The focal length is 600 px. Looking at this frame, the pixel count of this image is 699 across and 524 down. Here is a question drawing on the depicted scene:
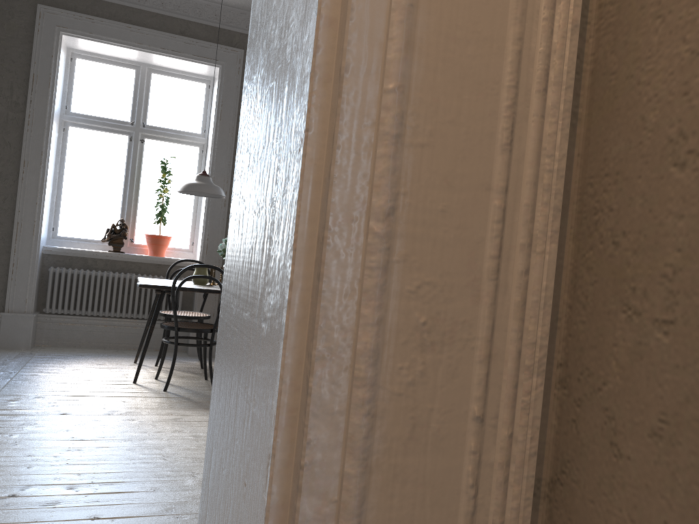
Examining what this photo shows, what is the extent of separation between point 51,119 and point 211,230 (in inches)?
64.9

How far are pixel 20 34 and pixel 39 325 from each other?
2.54 metres

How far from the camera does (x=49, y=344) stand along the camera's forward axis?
5499mm

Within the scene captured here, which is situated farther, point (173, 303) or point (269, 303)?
point (173, 303)

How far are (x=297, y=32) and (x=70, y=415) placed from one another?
354 cm

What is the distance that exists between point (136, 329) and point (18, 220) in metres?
1.40

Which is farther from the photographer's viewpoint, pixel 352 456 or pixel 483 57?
pixel 483 57

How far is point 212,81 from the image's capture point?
6.12 meters

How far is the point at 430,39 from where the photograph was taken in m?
0.45

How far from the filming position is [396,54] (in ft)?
1.43

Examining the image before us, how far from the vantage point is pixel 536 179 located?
48 centimetres

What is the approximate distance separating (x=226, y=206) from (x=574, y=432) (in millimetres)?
5578

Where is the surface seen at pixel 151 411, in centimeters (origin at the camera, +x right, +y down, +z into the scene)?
(-136, 91, 367)

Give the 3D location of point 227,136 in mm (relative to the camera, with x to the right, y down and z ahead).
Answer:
(-1420, -1202, 5803)

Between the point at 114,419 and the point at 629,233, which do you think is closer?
the point at 629,233

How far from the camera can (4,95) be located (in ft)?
16.9

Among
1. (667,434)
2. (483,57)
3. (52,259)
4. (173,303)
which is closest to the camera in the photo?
(667,434)

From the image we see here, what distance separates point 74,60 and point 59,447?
4.15m

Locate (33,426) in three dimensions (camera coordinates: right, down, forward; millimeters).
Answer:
(-1796, 866, 3176)

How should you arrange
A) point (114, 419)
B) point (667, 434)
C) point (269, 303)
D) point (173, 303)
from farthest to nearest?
1. point (173, 303)
2. point (114, 419)
3. point (269, 303)
4. point (667, 434)

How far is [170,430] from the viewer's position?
11.0 ft

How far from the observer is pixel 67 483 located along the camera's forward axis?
2.49 metres

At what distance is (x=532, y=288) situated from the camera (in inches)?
19.1
